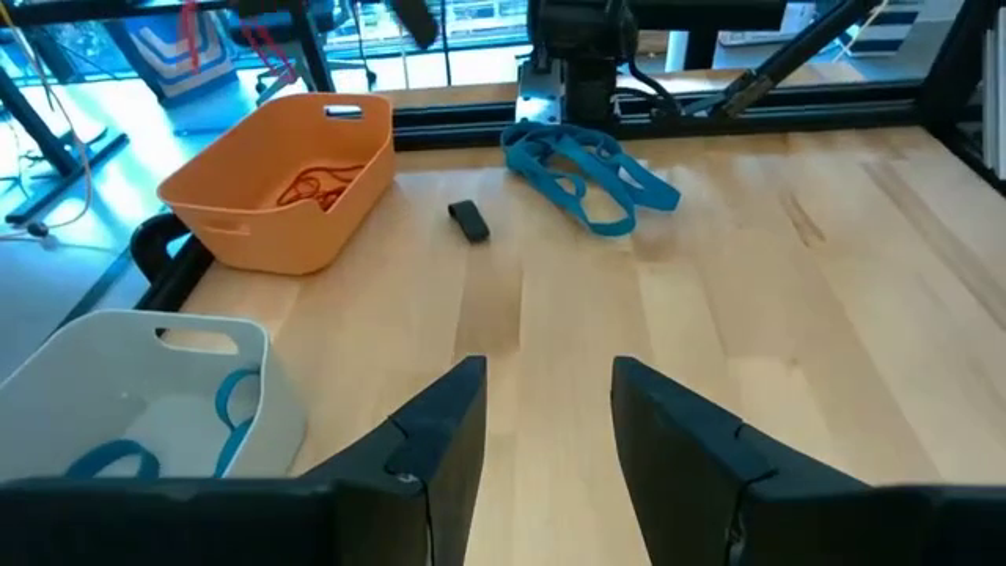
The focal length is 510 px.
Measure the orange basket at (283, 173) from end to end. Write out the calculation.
True span ≈ 21.6 cm
Edges: (209, 251), (392, 110)
Span in the image = √((392 - 209)² + (251 - 110)²) = 231 px
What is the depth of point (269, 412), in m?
0.28
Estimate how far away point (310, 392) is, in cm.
34.7
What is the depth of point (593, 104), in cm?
53.8
